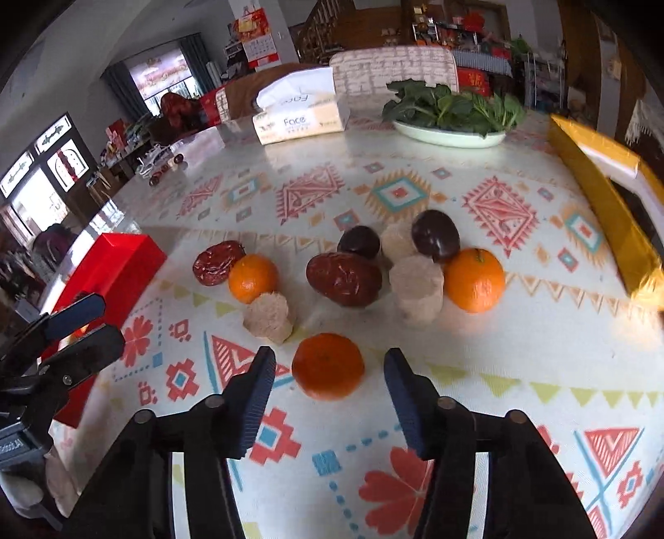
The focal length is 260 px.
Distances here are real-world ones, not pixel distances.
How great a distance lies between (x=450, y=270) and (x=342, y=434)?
9.9 centimetres

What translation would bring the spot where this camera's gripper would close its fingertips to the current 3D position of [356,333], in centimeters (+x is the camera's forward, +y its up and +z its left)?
(1.2, 1.0, -1.5)

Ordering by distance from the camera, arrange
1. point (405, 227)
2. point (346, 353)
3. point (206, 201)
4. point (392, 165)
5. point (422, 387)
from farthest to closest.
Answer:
point (206, 201), point (392, 165), point (405, 227), point (346, 353), point (422, 387)

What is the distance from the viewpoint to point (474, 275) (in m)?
0.111

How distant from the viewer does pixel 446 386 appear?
110mm

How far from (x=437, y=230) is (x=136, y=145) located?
4.176 metres

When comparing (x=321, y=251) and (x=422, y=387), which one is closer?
(x=422, y=387)

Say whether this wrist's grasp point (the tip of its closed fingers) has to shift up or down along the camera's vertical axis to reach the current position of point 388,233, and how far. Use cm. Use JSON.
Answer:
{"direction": "up", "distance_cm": 6.8}

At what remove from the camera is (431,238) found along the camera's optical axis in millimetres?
115

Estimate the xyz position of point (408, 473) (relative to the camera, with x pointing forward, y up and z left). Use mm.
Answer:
(90, -86, -37)

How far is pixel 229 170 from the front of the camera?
343 mm

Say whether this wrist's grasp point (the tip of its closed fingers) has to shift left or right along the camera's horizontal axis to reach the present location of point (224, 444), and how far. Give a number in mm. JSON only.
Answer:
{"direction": "left", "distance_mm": 32}

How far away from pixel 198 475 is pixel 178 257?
24.2 cm

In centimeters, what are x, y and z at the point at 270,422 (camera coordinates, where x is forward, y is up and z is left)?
(12.0, -7.3, 3.1)

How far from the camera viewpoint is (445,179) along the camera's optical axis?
0.207 meters

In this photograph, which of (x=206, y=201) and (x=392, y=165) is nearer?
(x=392, y=165)

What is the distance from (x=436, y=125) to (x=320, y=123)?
0.543 feet

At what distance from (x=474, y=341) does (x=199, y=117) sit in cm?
401.6

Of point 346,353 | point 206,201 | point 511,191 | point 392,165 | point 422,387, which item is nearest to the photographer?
point 422,387

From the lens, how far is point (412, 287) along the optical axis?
11.4cm

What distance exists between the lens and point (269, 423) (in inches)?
4.73

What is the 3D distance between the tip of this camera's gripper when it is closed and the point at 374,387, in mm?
28

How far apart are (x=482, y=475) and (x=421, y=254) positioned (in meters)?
0.117

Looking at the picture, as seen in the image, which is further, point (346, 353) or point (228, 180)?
point (228, 180)

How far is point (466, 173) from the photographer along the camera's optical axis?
0.207 m

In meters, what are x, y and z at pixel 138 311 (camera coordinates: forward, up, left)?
(0.203, -0.026, 0.190)

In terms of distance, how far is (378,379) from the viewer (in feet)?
0.401
